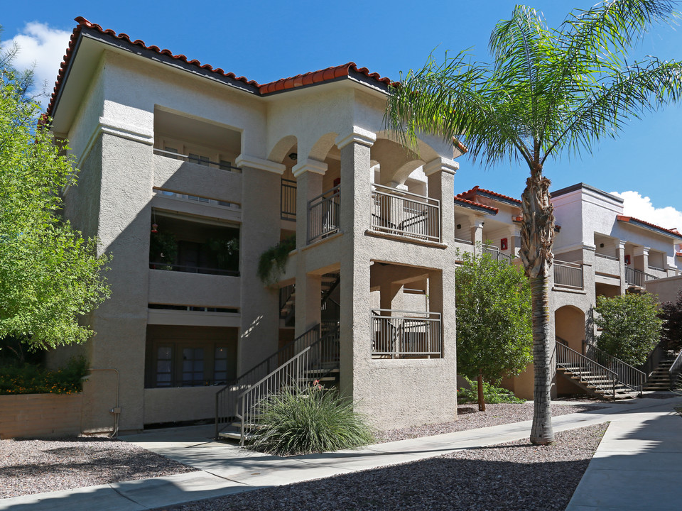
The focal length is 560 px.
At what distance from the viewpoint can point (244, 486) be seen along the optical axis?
770cm

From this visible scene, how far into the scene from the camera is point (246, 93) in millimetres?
15994

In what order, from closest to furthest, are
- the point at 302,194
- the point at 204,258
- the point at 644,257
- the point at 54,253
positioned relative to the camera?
the point at 54,253, the point at 302,194, the point at 204,258, the point at 644,257

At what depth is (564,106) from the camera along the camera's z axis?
35.5ft

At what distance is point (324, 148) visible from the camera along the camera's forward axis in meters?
14.6

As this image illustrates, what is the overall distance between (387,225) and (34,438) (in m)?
10.0

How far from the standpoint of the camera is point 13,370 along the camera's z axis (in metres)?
13.1

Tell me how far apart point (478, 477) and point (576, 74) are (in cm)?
756

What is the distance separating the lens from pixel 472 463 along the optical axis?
8565 mm

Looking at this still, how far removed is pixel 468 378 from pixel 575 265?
26.4ft

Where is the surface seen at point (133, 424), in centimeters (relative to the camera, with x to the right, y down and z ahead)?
(-505, 413, 1363)

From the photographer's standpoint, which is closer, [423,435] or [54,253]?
[54,253]

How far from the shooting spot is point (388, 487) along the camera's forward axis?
7172 mm

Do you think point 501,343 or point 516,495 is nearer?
point 516,495

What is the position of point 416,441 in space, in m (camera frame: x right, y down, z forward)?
(1.55, 3.80, 11.38)

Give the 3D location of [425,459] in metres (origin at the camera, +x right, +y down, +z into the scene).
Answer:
(1.40, 3.36, 9.17)

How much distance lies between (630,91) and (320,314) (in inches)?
340

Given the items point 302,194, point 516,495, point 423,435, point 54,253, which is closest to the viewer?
point 516,495

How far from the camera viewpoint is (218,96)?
1594cm

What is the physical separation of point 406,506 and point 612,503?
221 cm

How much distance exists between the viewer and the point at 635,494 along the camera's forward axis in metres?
6.34

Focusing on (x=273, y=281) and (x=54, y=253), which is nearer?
(x=54, y=253)

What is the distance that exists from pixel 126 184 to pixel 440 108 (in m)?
8.25
